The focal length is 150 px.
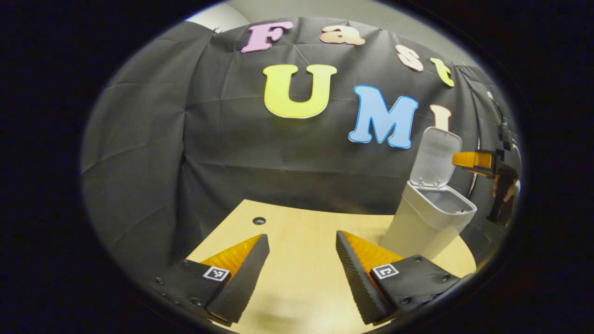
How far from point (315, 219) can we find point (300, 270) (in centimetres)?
29.7

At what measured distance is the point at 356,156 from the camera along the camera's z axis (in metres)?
0.67

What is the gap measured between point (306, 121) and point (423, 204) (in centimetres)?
58.7

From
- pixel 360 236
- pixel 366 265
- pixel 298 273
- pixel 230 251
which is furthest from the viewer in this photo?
pixel 360 236

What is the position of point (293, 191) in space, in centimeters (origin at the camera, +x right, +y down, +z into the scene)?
(-2.7, 11.5, 75.1)

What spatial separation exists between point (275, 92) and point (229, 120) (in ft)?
0.93

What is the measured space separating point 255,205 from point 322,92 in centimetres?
69.8

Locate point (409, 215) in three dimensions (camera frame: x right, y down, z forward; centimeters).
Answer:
(30.7, 13.9, 30.6)

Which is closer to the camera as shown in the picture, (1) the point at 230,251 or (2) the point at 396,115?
(1) the point at 230,251

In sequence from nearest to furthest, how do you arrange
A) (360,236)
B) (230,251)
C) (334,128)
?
(230,251)
(360,236)
(334,128)

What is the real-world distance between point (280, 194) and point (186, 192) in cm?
67.8

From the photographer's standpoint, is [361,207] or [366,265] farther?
[361,207]

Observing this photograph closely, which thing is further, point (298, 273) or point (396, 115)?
point (396, 115)

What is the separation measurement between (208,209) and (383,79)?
1.38 m

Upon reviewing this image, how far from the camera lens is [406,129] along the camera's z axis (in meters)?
0.59

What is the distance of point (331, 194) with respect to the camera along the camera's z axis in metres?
0.74

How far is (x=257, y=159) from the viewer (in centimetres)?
71.6

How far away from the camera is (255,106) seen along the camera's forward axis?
0.64 meters

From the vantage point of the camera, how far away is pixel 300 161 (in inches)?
27.63

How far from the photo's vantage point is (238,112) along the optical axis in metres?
0.65

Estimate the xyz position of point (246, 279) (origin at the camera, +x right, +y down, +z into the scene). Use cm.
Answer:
(-3.4, 7.9, 6.7)

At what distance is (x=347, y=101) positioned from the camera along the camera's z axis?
0.60 metres

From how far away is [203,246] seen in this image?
1.215ft
